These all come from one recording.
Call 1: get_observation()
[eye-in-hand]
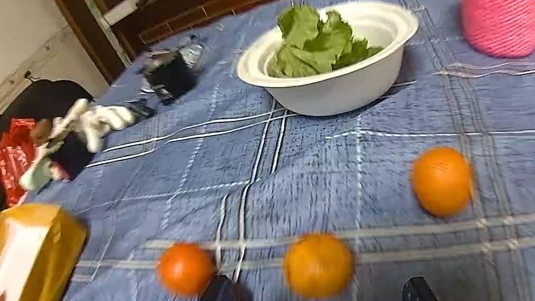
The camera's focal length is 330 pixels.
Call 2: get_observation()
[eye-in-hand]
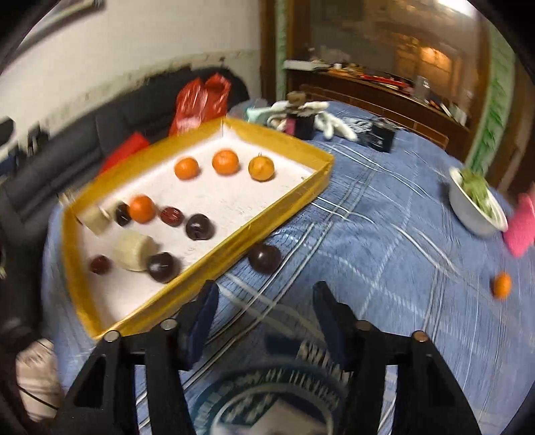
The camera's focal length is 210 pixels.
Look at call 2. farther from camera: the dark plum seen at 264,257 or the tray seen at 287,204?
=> tray
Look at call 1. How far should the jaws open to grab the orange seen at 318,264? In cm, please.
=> 3.5
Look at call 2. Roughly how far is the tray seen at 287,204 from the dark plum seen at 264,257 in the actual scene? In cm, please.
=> 5.9
